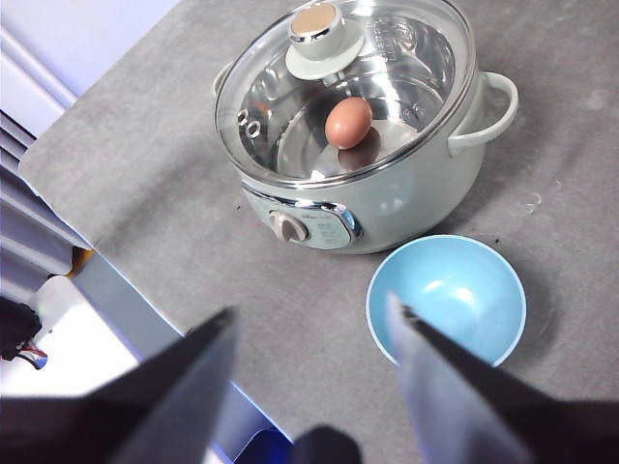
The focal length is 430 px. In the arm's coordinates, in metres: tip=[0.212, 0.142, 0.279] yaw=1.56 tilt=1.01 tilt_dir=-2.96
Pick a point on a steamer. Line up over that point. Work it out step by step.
Steamer: at (406, 192)
Where the gripper would land: (411, 450)
Gap right in the image ~ 0.027 m
Gap up in the image ~ 0.166 m
Image right, in the arm's axes = (cos(yaw), sin(yaw)) = (cos(1.56), sin(1.56)) = (0.011, 1.000)
Image up, in the arm's axes = (-sin(yaw), cos(yaw)) = (-1.000, 0.011)
Move = gap right * image right + gap up * image up = 0.027 * (0.011, 1.000) + 0.166 * (-1.000, 0.011) = (-0.166, 0.029) m
New position = tip + move = (0.212, 0.142) + (-0.166, 0.029) = (0.046, 0.171) m
Distance to move = sqrt((-0.166)**2 + 0.029**2) = 0.169 m
Lined up before moving (within 0.02 m)? 0.169 >= 0.02, so no
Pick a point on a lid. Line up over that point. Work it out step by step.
Lid: at (406, 59)
Where the gripper would land: (411, 450)
Gap right in the image ~ 0.046 m
Gap up in the image ~ 0.322 m
Image right, in the arm's axes = (cos(yaw), sin(yaw)) = (cos(1.56), sin(1.56)) = (0.011, 1.000)
Image up, in the arm's axes = (-sin(yaw), cos(yaw)) = (-1.000, 0.011)
Move = gap right * image right + gap up * image up = 0.046 * (0.011, 1.000) + 0.322 * (-1.000, 0.011) = (-0.321, 0.050) m
New position = tip + move = (0.212, 0.142) + (-0.321, 0.050) = (-0.109, 0.192) m
Distance to move = sqrt((-0.321)**2 + 0.050**2) = 0.325 m
Lined up before moving (within 0.02 m)? 0.325 >= 0.02, so no
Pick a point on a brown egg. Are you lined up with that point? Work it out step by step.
Brown egg: at (348, 121)
Where the gripper would land: (411, 450)
Gap right in the image ~ -0.018 m
Gap up in the image ~ 0.276 m
Image right, in the arm's axes = (cos(yaw), sin(yaw)) = (cos(1.56), sin(1.56)) = (0.011, 1.000)
Image up, in the arm's axes = (-sin(yaw), cos(yaw)) = (-1.000, 0.011)
Move = gap right * image right + gap up * image up = -0.018 * (0.011, 1.000) + 0.276 * (-1.000, 0.011) = (-0.276, -0.015) m
New position = tip + move = (0.212, 0.142) + (-0.276, -0.015) = (-0.064, 0.127) m
Distance to move = sqrt((-0.276)**2 + (-0.015)**2) = 0.276 m
Lined up (within 0.02 m)? 0.276 >= 0.02, so no
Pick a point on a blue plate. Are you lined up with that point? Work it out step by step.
Blue plate: at (447, 300)
Where the gripper would land: (411, 450)
Gap right in the image ~ 0.047 m
Gap up in the image ~ 0.116 m
Image right, in the arm's axes = (cos(yaw), sin(yaw)) = (cos(1.56), sin(1.56)) = (0.011, 1.000)
Image up, in the arm's axes = (-sin(yaw), cos(yaw)) = (-1.000, 0.011)
Move = gap right * image right + gap up * image up = 0.047 * (0.011, 1.000) + 0.116 * (-1.000, 0.011) = (-0.115, 0.048) m
New position = tip + move = (0.212, 0.142) + (-0.115, 0.048) = (0.097, 0.190) m
Distance to move = sqrt((-0.115)**2 + 0.048**2) = 0.125 m
Lined up (within 0.02 m)? 0.125 >= 0.02, so no
